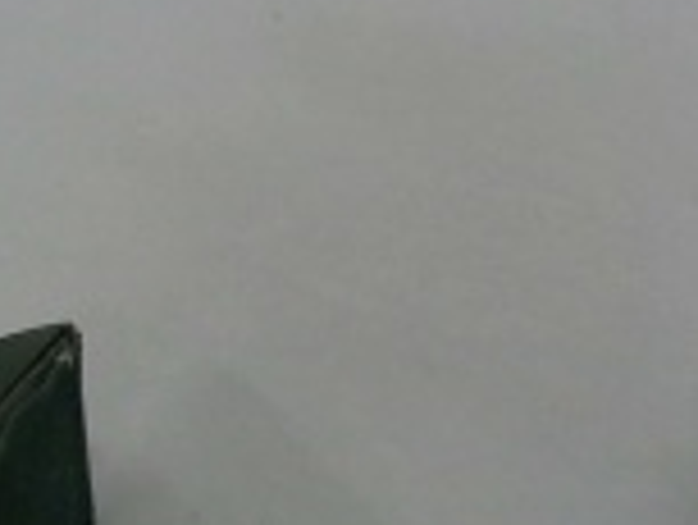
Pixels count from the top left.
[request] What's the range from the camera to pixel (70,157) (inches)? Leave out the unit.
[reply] 5.1
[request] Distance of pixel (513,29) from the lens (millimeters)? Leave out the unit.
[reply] 140
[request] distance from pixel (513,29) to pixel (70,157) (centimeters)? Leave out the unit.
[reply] 6.3
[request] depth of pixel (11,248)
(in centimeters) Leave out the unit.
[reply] 12.2
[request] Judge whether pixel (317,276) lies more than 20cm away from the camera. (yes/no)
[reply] No
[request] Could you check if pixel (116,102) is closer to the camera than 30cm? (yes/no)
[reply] Yes
